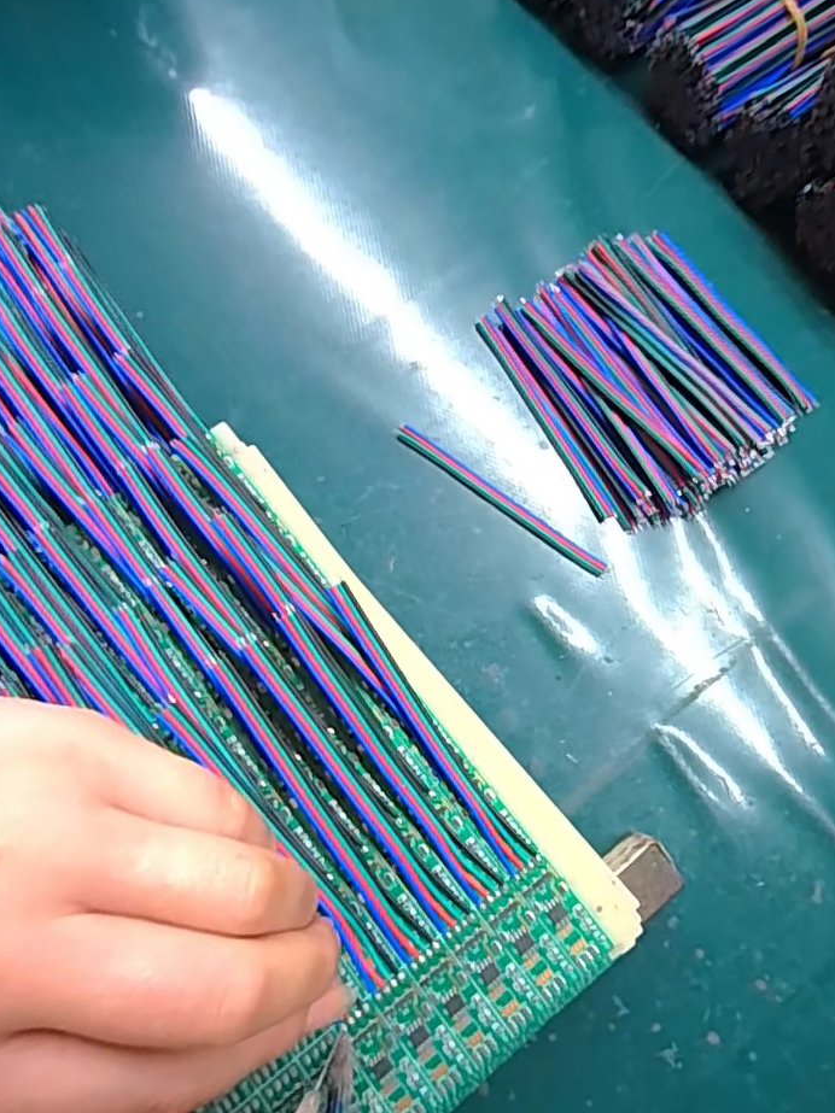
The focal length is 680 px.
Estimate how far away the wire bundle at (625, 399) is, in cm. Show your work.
Endpoints: (584, 251), (734, 485)
Physical size ≈ 10.7 cm
Size in pixels = √((734 − 584)² + (485 − 251)²) = 278 px
Distance from the camera = focal length × physical size / size in pixels = 680 × 10.7 / 278 = 26.2 cm
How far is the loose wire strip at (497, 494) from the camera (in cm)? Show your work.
Endpoints: (397, 428), (603, 573)
Physical size ≈ 9.6 cm
Size in pixels = √((603 − 397)² + (573 − 428)²) = 252 px
Distance from the camera = focal length × physical size / size in pixels = 680 × 9.6 / 252 = 25.9 cm
